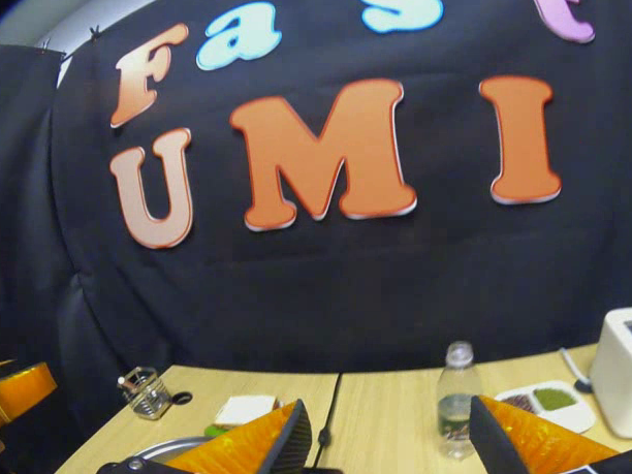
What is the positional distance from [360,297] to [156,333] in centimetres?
63.6

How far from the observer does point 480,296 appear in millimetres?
612

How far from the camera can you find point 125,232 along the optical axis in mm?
779

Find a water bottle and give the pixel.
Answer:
[454, 413]

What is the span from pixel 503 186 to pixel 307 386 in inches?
24.36

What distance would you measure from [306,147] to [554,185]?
20.04 inches

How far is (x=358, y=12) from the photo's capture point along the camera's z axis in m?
0.556

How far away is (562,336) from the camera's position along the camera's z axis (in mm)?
577

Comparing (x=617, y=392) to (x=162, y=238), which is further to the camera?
(x=162, y=238)

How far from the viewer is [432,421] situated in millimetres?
448

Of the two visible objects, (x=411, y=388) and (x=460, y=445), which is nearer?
(x=460, y=445)

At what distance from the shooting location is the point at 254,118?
63.2 cm

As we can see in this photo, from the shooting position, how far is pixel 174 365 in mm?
880

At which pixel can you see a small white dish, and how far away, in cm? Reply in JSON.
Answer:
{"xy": [546, 403], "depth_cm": 37.7}

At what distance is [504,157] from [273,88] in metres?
0.490

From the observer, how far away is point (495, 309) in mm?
609

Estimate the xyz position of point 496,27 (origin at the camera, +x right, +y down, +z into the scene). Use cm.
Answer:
(35.0, -53.6, 49.9)

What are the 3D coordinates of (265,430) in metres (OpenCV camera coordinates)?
(-0.025, 0.087, 0.112)

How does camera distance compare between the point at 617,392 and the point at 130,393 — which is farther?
the point at 130,393
